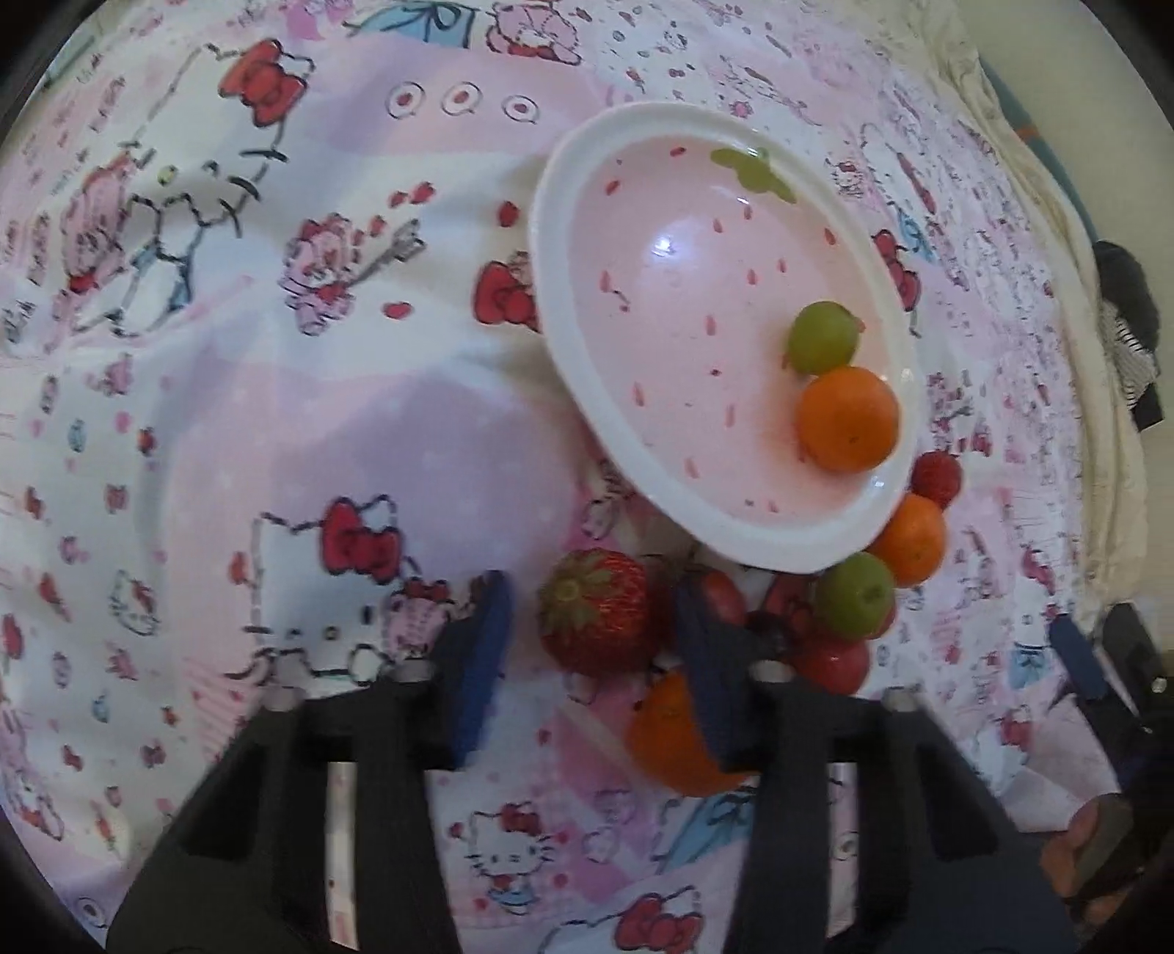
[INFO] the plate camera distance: 6.5 inches.
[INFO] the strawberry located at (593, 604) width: 1.2 inches.
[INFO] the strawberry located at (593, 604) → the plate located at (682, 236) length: 5.8 inches.
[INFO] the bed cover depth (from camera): 3.7 inches.
